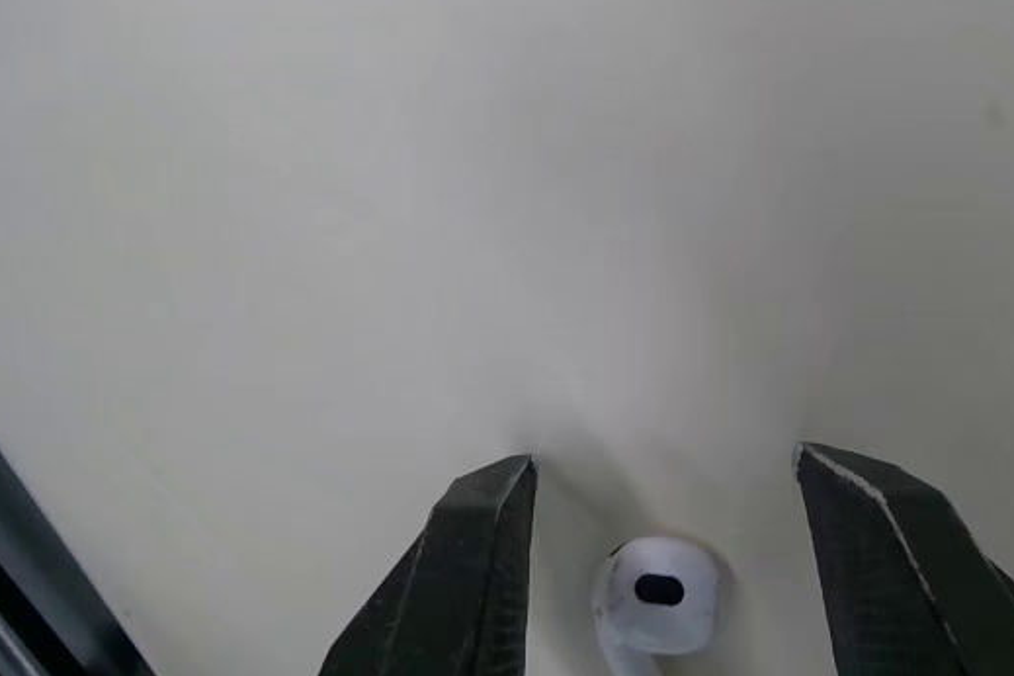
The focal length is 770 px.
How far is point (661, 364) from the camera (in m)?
0.10
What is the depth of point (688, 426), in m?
0.10
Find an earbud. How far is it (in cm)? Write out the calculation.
Pixel: (657, 587)
Endpoints: (596, 627), (702, 648)
Size in the image = sqrt((702 - 596)**2 + (648 - 627)**2) = 108 px
Real size ~ 1.4 cm
Depth = focal length * real size / size in the image = 770 * 1.4 / 108 = 10.0 cm
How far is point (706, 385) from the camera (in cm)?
10.1
